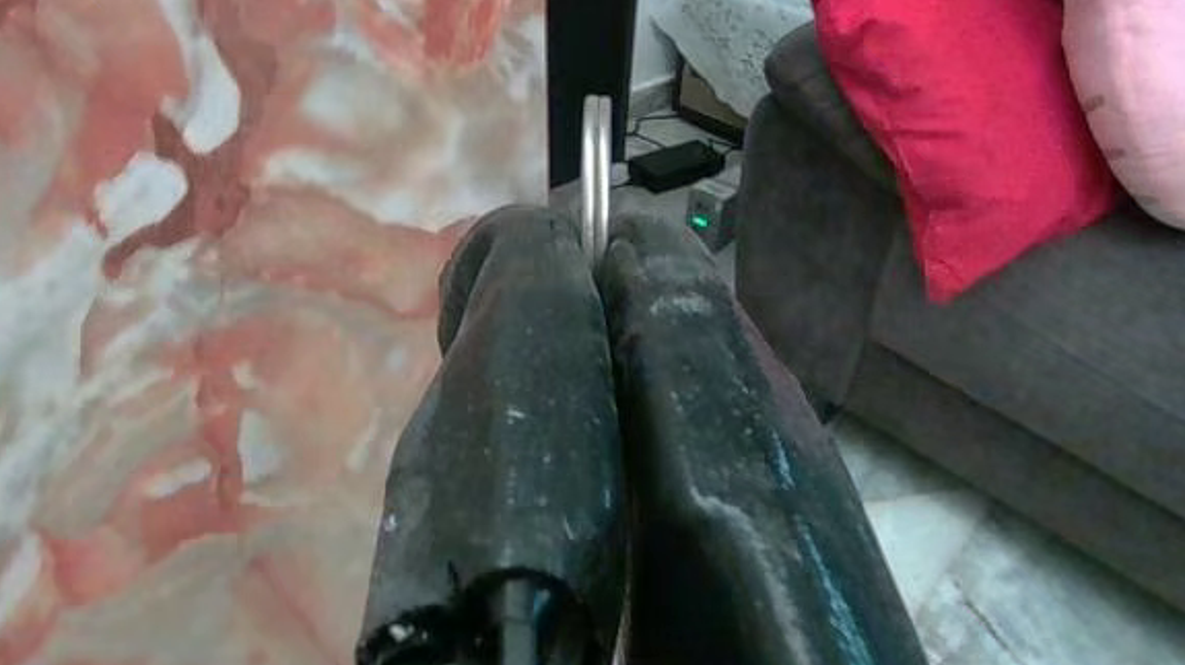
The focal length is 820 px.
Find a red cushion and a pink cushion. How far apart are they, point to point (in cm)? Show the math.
Red cushion: at (913, 89), depth ≈ 74.5 cm
Pink cushion: at (1142, 36), depth ≈ 65.4 cm
Difference across the image ≈ 14.7 cm
Depth difference = 74.5 - 65.4 = 9.1 cm
Distance = √(difference across the image² + depth difference²) = √(14.7² + 9.1²) = 17.3 cm
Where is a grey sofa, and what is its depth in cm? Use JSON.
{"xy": [988, 348], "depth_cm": 77.2}
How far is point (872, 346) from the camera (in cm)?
87.6
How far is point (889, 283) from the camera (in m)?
0.821
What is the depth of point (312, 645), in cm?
41.4
